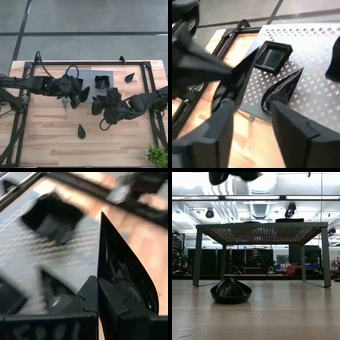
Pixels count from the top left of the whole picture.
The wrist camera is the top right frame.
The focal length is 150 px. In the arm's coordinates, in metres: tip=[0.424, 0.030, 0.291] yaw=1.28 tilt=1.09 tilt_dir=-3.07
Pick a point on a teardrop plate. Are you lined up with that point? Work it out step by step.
Teardrop plate: at (281, 88)
Going straight down, the gripper lands at: (308, 147)
Gap right in the picture ≈ -0.017 m
Gap up in the picture ≈ 0.096 m
Picture right, in the arm's axes = (cos(yaw), sin(yaw)) = (cos(1.28), sin(1.28)) = (0.287, 0.958)
Picture up, in the arm's axes = (-sin(yaw), cos(yaw)) = (-0.958, 0.287)
Move = gap right × picture right + gap up × picture up = -0.017 × (0.287, 0.958) + 0.096 × (-0.958, 0.287) = (-0.097, 0.011) m
Target = tip + move = (0.424, 0.030) + (-0.097, 0.011) = (0.327, 0.041) m
Length of the move = √((-0.097)² + 0.011²) = 0.098 m
Lined up (within 0.02 m)? 0.098 ≥ 0.02, so no
